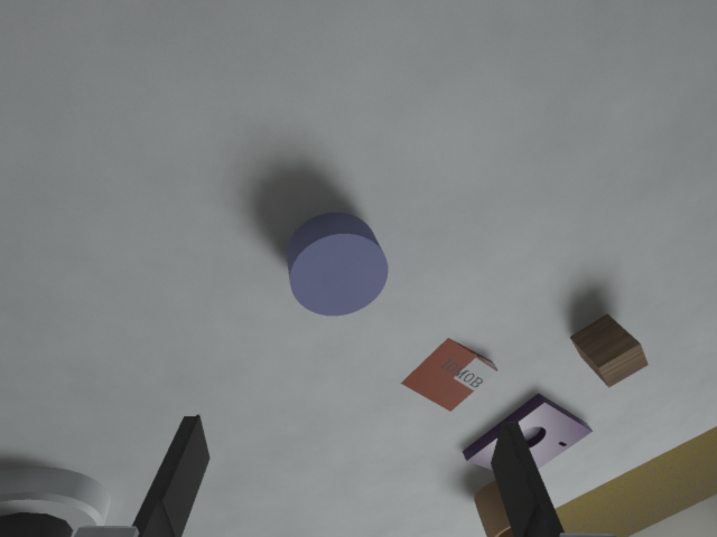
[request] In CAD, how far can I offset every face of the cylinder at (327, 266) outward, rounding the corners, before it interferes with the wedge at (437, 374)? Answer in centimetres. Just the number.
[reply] 9
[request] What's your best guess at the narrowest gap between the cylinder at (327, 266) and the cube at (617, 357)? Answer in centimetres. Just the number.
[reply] 18
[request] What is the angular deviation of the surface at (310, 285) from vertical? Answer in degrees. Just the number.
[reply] 90
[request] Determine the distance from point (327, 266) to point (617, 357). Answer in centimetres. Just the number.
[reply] 22
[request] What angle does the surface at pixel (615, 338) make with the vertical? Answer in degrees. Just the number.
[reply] 0
